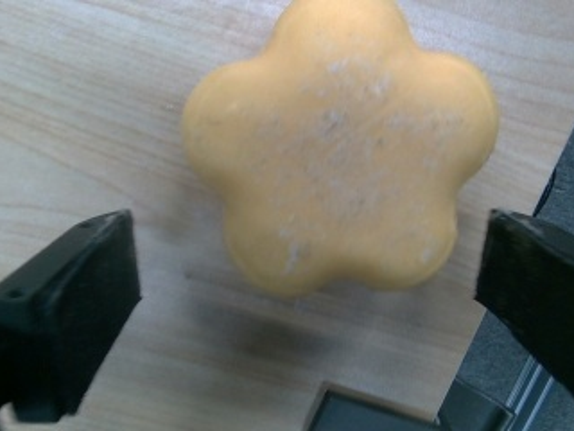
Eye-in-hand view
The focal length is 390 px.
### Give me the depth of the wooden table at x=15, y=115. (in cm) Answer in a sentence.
The wooden table at x=15, y=115 appears at a camera distance of 10.2 cm.

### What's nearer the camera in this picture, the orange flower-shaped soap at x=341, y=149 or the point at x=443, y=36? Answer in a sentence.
Checking the orange flower-shaped soap at x=341, y=149 against the point at x=443, y=36, the one with less depth is the orange flower-shaped soap at x=341, y=149.

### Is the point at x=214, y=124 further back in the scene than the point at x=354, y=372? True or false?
False

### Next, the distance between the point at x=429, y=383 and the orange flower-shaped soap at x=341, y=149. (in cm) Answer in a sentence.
Taking depth into account, the point at x=429, y=383 and the orange flower-shaped soap at x=341, y=149 are 9.6 cm apart.

